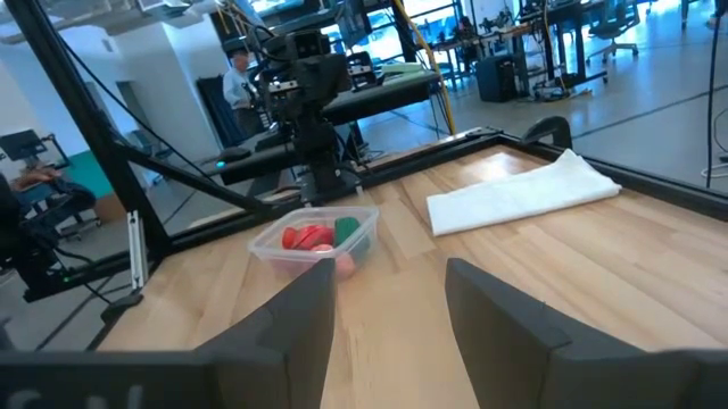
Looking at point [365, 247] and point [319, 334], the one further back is point [365, 247].
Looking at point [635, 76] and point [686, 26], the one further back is point [686, 26].
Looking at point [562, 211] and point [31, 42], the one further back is point [31, 42].
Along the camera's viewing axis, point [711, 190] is 14.8 in out.
